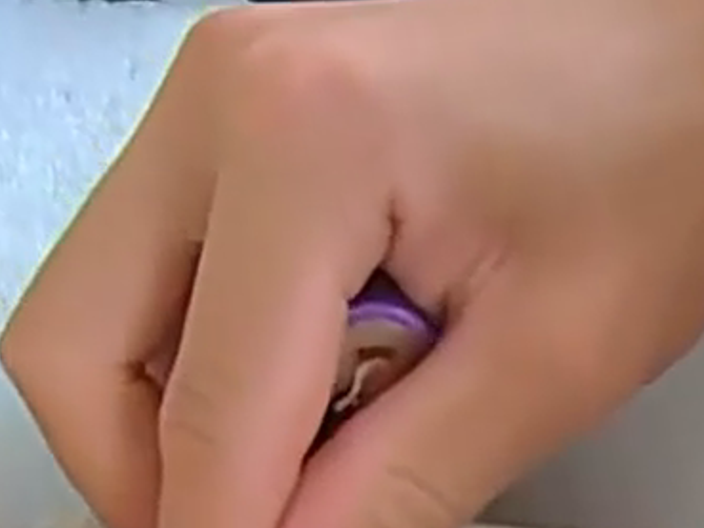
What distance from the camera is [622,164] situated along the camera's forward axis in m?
0.18

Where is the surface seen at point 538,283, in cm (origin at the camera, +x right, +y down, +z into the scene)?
(2.3, 0.2, 17.3)

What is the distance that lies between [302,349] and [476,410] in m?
0.02

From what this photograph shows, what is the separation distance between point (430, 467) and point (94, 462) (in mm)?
42

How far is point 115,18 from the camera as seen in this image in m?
0.29

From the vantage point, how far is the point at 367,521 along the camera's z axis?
172 millimetres

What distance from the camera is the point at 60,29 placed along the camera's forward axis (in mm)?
287

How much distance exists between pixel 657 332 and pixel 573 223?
20 mm

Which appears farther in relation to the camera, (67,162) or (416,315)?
(67,162)

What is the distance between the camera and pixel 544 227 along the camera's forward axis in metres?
0.17

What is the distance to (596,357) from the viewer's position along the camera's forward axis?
0.18 metres

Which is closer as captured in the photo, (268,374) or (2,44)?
(268,374)

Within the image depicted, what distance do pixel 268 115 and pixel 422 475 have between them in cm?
4.8

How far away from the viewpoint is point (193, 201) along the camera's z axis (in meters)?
0.18

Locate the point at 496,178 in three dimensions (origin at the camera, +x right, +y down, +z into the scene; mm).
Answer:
(18, -11, 170)

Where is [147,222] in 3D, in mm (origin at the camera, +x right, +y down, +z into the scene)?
(-26, -5, 178)

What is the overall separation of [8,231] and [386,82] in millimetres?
114

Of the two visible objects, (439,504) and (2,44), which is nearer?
(439,504)

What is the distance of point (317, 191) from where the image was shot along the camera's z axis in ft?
0.54

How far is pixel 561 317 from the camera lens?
17.4cm

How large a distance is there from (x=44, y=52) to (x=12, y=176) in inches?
1.24
